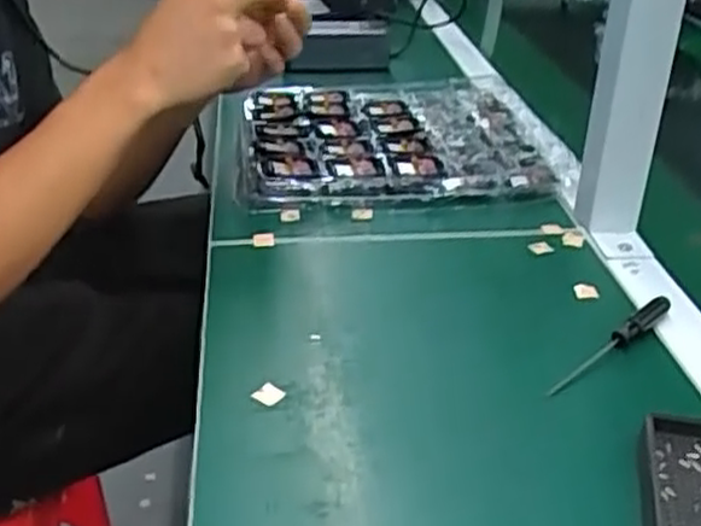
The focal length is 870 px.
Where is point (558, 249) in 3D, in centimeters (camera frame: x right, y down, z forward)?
(16.3, -1.1, 67.7)

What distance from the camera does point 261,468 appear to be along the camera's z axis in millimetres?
457

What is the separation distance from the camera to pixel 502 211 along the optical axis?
74.0cm

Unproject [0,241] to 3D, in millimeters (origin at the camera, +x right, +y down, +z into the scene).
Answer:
(-237, -14, 591)

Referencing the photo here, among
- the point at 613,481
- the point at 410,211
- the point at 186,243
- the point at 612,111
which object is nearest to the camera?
the point at 613,481

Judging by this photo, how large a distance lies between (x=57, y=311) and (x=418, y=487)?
0.477 metres

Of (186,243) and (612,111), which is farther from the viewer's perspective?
(186,243)

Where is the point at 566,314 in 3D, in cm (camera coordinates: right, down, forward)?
(14.8, 3.5, 58.9)

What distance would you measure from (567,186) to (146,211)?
0.492 m

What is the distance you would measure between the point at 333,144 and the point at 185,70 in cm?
17.4

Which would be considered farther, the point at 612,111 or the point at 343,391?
the point at 612,111

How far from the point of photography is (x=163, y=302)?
0.861m

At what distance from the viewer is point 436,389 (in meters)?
0.509

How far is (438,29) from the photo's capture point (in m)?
1.190

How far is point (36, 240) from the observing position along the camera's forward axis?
60.2cm

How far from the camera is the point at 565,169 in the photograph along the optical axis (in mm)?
743

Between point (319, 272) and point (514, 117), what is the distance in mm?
334

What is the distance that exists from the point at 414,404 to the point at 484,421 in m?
0.041

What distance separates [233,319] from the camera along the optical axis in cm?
58.1

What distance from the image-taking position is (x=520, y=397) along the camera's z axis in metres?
0.507

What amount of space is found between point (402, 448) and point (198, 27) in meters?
0.372

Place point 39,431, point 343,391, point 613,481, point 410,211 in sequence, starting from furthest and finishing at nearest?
point 39,431
point 410,211
point 343,391
point 613,481

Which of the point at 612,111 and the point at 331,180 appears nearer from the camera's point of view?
the point at 612,111
